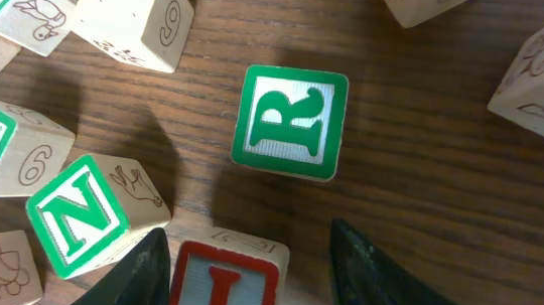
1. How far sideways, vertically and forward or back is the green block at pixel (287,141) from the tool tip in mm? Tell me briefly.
Estimate: 13 mm right, 31 mm up and 11 mm forward.
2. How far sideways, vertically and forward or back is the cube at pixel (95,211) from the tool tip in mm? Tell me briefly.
Estimate: 45 mm left, 7 mm up and 10 mm forward.
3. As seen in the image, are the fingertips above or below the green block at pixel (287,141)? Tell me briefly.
The fingertips appear below the green block at pixel (287,141) in the image.
